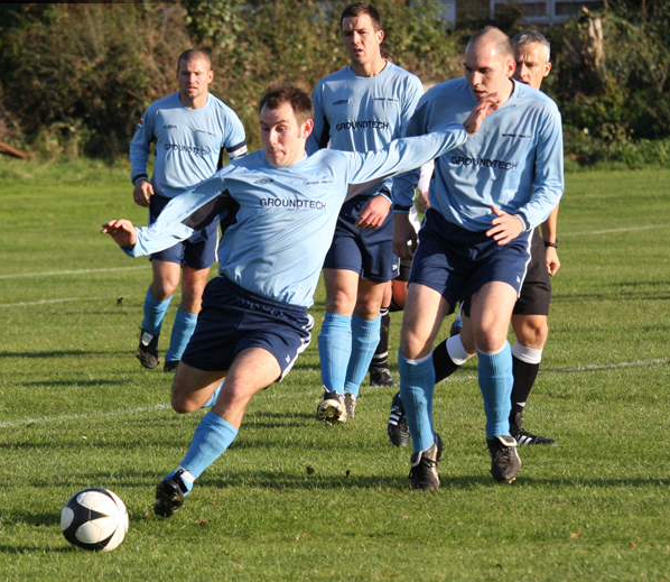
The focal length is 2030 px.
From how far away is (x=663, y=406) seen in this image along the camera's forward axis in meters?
13.0

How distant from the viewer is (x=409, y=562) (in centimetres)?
806

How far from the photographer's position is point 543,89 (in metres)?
63.5

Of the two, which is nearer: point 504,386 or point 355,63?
point 504,386

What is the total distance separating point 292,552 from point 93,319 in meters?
14.4

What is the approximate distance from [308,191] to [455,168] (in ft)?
3.16

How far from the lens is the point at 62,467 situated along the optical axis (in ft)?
36.2

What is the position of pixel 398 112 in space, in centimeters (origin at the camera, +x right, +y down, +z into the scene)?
(42, -118, 1349)

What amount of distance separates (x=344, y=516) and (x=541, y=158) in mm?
2267

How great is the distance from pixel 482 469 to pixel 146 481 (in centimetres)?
175

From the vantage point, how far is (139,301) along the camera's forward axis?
25009 millimetres

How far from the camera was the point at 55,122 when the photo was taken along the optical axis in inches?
2339

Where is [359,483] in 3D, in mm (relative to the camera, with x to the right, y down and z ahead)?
(121, 970, 10222)

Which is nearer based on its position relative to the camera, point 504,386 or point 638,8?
point 504,386

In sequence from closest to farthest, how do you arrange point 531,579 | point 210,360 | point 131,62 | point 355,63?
point 531,579 < point 210,360 < point 355,63 < point 131,62

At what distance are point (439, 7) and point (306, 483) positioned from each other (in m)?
58.5

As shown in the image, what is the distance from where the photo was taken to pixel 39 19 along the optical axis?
60.6 m

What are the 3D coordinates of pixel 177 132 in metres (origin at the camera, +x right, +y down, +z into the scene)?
(-1.31, -1.31, 16.85)

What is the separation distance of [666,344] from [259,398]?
4445mm

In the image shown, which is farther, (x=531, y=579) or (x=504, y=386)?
(x=504, y=386)

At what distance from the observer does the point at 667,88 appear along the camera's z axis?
192 ft

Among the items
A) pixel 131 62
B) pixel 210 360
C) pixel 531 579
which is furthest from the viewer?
pixel 131 62

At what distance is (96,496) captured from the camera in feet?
28.4
